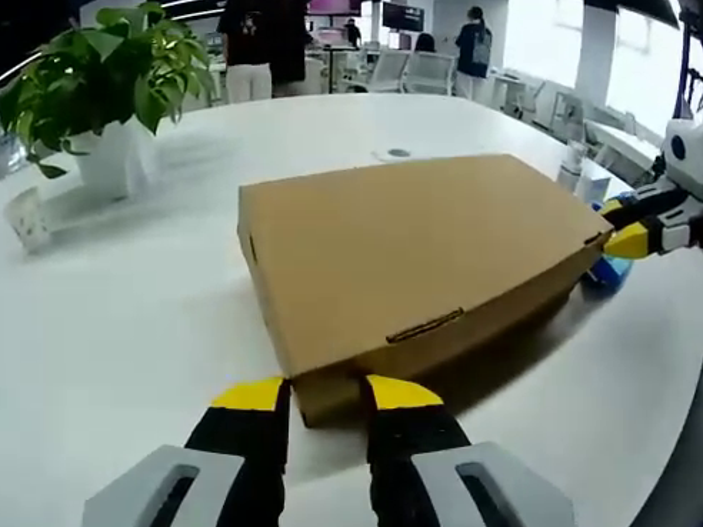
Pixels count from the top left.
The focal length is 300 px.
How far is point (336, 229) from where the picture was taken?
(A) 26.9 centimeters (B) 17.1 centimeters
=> B
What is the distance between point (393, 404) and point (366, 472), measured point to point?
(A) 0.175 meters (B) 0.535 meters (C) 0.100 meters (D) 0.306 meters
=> C
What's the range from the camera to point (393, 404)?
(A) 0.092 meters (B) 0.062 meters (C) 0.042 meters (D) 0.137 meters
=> A
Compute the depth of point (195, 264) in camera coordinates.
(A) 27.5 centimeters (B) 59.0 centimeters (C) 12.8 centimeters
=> A
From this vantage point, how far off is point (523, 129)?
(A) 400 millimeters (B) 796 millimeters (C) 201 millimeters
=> B
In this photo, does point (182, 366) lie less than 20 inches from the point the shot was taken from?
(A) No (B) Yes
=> B
